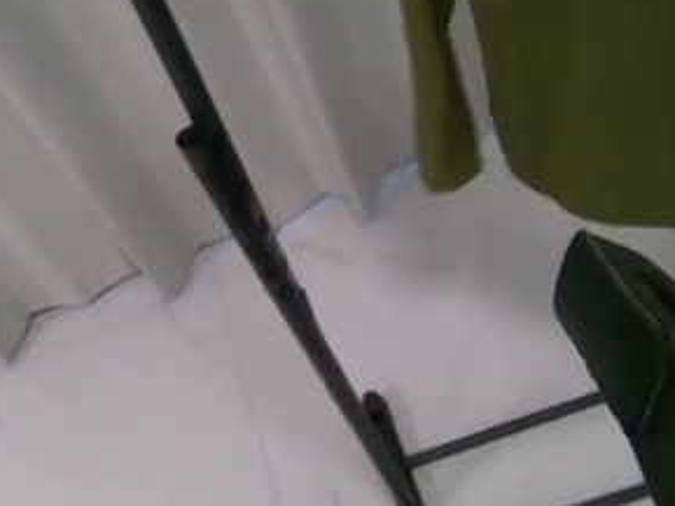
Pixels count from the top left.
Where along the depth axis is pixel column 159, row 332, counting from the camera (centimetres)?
145.7
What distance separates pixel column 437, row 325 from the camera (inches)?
51.6
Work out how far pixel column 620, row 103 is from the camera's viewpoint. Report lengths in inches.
26.5
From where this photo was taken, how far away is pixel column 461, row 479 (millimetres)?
1133
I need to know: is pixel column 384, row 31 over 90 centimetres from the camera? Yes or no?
Yes
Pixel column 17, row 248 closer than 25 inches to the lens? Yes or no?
No
